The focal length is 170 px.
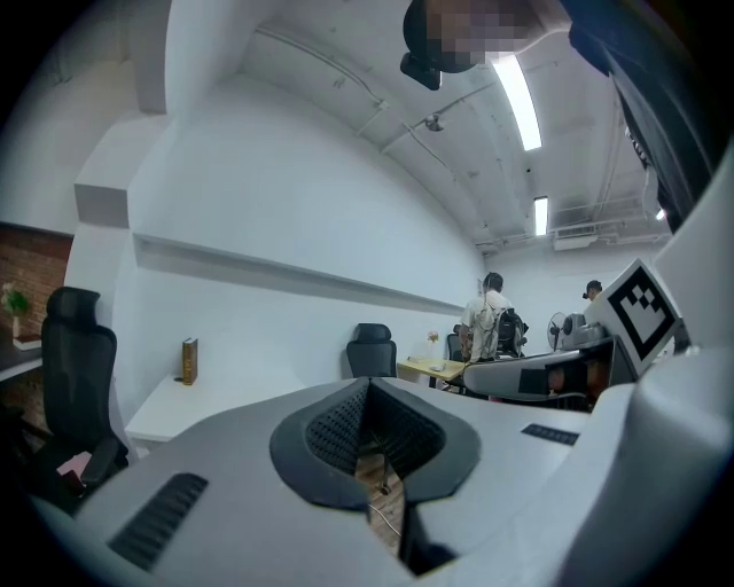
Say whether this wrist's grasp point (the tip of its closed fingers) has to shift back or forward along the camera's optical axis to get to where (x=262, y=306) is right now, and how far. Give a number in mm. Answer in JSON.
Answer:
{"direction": "forward", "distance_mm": 867}

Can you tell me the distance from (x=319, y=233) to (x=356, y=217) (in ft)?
1.267

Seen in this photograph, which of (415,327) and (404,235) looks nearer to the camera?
(404,235)

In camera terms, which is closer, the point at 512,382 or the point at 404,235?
the point at 512,382

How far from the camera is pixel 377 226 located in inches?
58.74

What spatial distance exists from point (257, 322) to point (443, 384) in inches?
101.31

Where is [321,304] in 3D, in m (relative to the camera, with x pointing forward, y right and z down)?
(1.250, -0.341, 0.084)

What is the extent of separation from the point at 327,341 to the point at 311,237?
750 mm

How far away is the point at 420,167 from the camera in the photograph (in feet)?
6.113

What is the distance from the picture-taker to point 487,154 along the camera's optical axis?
1591mm

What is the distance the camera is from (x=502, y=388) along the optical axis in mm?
111

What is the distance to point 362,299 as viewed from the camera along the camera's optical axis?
4.957 feet

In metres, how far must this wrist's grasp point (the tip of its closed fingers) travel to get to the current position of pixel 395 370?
1.475

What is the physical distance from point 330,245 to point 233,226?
2.027 ft

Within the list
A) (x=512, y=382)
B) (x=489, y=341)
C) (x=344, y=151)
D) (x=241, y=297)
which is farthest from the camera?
(x=344, y=151)

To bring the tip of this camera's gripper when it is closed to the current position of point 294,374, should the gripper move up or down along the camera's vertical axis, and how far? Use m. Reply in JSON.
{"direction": "down", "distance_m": 0.502}

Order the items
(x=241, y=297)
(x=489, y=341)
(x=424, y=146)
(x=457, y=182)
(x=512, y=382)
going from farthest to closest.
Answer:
(x=457, y=182), (x=424, y=146), (x=489, y=341), (x=241, y=297), (x=512, y=382)

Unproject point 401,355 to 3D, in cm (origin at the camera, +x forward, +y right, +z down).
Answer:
(180.1, 37.2, 68.7)

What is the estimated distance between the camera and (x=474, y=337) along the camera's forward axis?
1.296m

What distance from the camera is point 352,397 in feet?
0.289

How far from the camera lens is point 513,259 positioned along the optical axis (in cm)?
332.8

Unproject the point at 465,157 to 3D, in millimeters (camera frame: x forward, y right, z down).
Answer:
(1737, 1269, -1774)

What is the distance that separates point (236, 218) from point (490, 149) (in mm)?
2756

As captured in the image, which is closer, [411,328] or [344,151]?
[344,151]

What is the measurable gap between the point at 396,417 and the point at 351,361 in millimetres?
1256

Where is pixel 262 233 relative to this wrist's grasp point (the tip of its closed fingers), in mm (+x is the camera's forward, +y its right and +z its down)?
(754, -608, -394)

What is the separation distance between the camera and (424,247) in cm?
200.6
